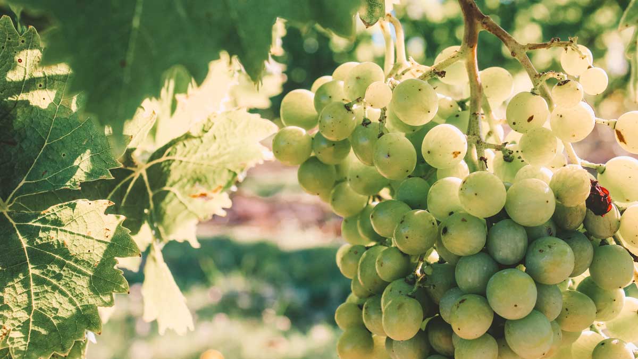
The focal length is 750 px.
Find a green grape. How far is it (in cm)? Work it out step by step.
Pixel: (549, 260)
Edges: (525, 256), (573, 264)
Apparent size = √((573 - 525)² + (264 - 256)²) = 49 px
Actual size ≈ 1.5 cm
Depth = focal length · actual size / apparent size = 750 · 1.5 / 49 = 23.0 cm
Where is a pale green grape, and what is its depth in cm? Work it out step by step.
Pixel: (511, 293)
Edges: (496, 273), (527, 314)
Apparent size = √((527 - 496)² + (314 - 273)²) = 51 px
Actual size ≈ 1.5 cm
Depth = focal length · actual size / apparent size = 750 · 1.5 / 51 = 22.1 cm
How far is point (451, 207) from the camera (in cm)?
24.3
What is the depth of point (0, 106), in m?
0.23
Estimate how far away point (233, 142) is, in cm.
30.4
